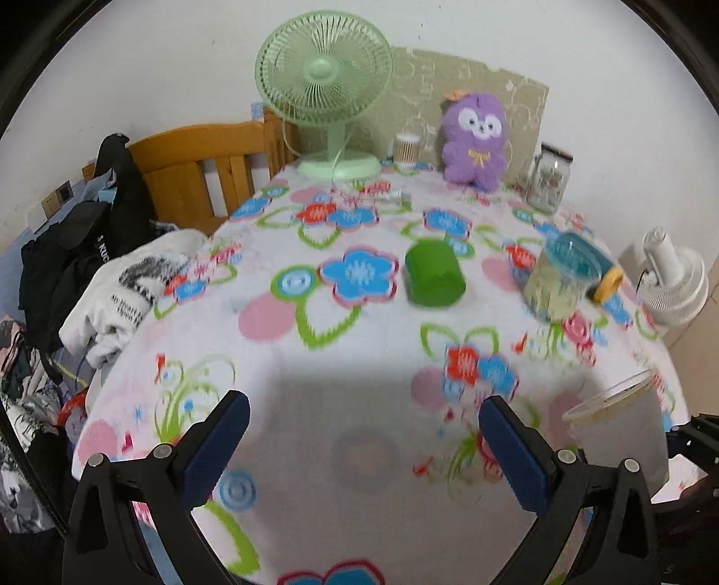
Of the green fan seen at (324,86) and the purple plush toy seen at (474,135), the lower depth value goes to the green fan.
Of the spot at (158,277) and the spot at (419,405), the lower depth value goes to the spot at (419,405).
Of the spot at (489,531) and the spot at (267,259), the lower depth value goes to the spot at (489,531).
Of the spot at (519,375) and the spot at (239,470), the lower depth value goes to the spot at (239,470).
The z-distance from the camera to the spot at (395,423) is one hundred eighty-four millimetres.
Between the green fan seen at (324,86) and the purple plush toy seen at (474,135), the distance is two hundred ninety-nine millimetres.
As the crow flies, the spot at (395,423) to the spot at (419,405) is twenty-three millimetres.
